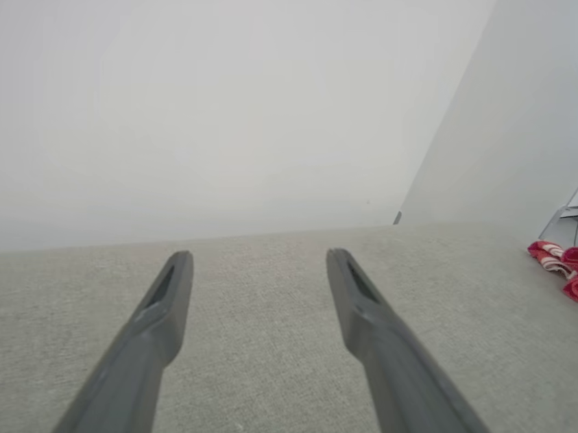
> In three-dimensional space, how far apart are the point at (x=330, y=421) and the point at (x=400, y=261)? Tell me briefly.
distance from the point at (x=330, y=421) to the point at (x=400, y=261) is roughly 18.7cm
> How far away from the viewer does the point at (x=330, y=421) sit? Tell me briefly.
The camera is separated from the point at (x=330, y=421) by 18.5cm.
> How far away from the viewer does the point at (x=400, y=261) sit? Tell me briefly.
Along the camera's viewing axis, the point at (x=400, y=261) is 33.7cm out.
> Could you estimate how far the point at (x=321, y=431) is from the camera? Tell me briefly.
In this image, the depth of the point at (x=321, y=431) is roughly 17.9cm.
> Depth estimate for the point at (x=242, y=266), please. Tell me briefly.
Measured from the camera, the point at (x=242, y=266) is 28.4cm away.
